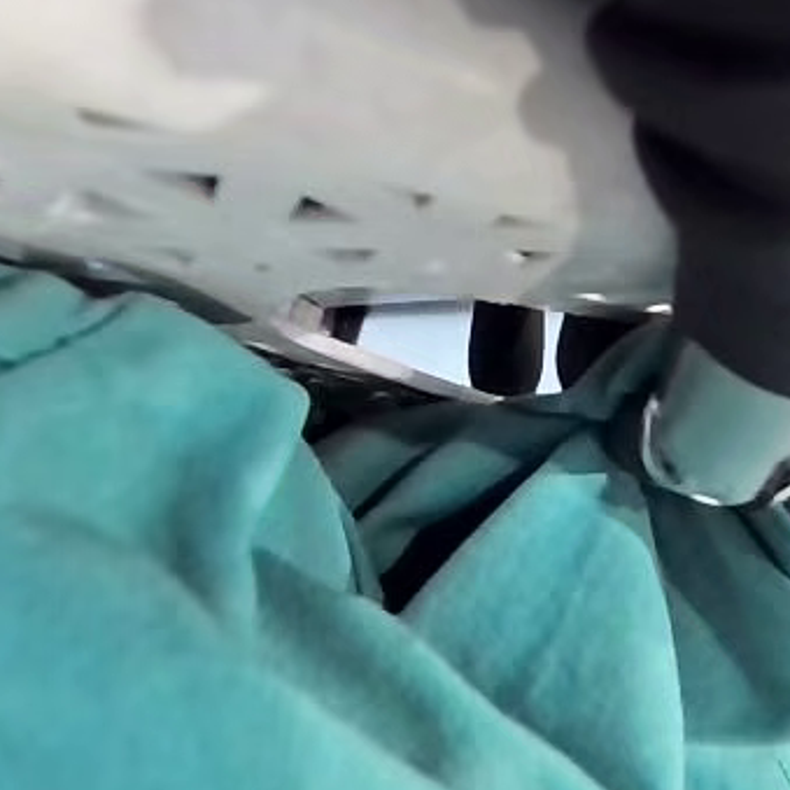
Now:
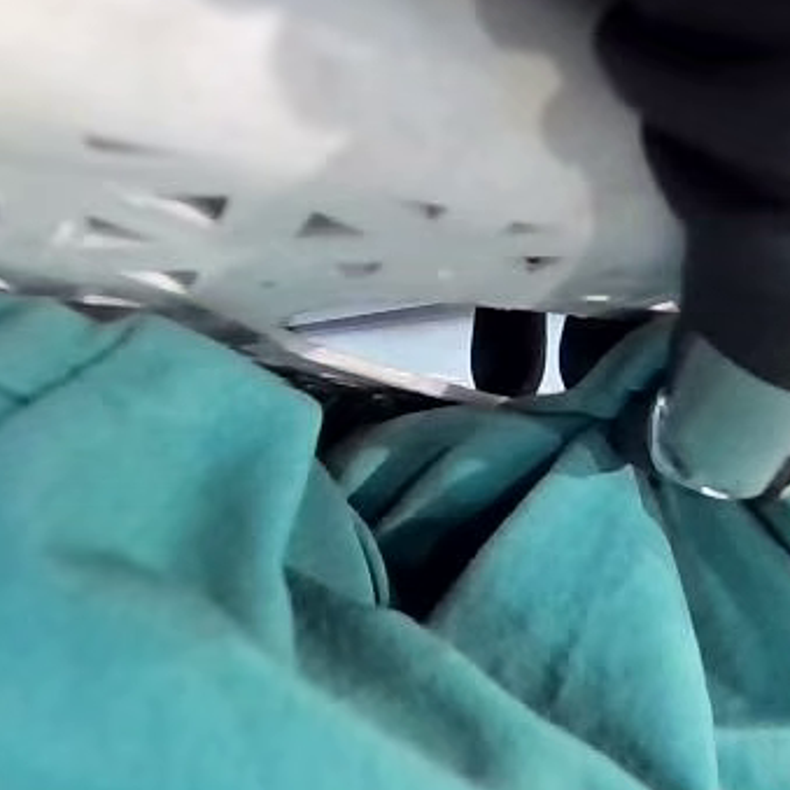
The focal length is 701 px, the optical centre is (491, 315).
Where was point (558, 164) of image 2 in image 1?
moved
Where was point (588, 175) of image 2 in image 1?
moved
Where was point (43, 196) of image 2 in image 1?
moved
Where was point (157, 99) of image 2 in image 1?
moved
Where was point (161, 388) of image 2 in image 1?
moved
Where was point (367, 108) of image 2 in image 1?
moved
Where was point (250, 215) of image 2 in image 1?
moved
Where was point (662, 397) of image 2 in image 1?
on the gripper
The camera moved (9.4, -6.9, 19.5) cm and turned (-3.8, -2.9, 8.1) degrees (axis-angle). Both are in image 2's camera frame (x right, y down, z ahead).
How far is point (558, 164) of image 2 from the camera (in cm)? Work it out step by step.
Match in image 1: it moved, so can't triangulate
Depth by eye ≈ 7.5 cm
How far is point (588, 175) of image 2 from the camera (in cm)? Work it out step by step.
Match in image 1: it moved, so can't triangulate
Depth by eye ≈ 7.7 cm
